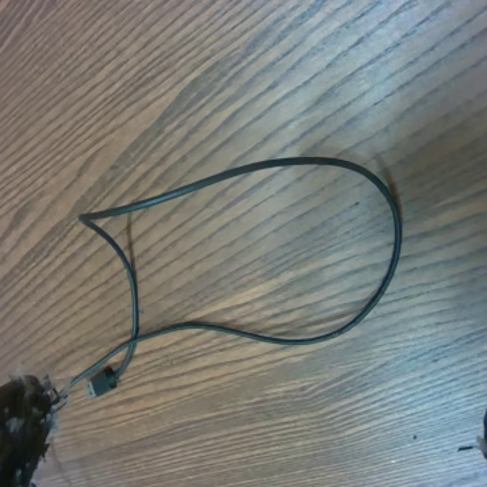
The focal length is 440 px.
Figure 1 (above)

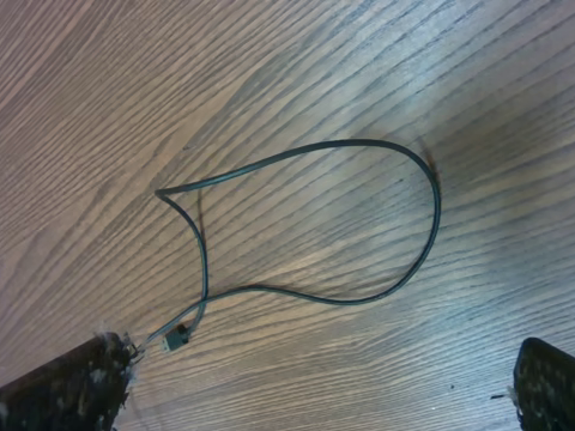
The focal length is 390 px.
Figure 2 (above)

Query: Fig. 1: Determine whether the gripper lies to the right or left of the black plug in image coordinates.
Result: right
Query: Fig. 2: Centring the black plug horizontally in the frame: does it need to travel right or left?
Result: right
